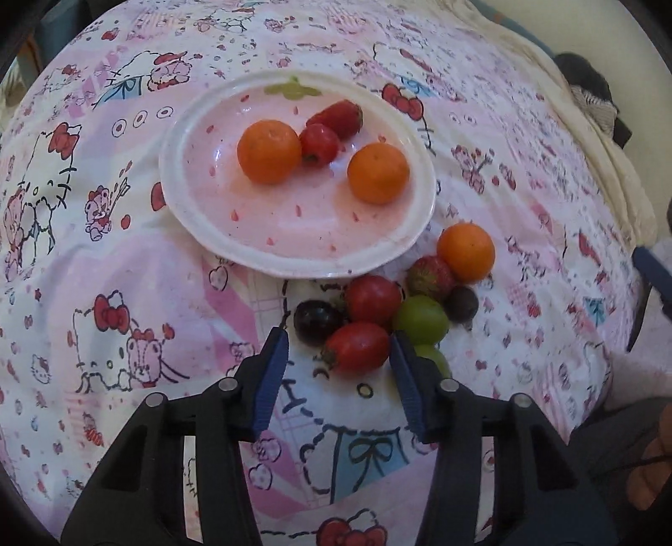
Question: How far is the red tomato at 318,145 from where the picture was taken?
Answer: 0.16 m.

Question: How far is the dark grape at 315,321 from where the picture was taken?
Answer: 0.13 m.

Question: How far is the spot at pixel 238,268 from where the picture was taken?
Answer: 0.14 m.

Question: How far is the spot at pixel 342,177 from where the picture was taken?
Answer: 0.19 m.

Question: How far is the strawberry at 338,117 from where the picture was taken?
Answer: 0.18 m.

Question: How far is the spot at pixel 442,128 from where the picture was taken?
Answer: 0.22 m.

Question: How far is the red tomato at 318,145 located from the dark grape at 315,321?
Answer: 0.12 m.

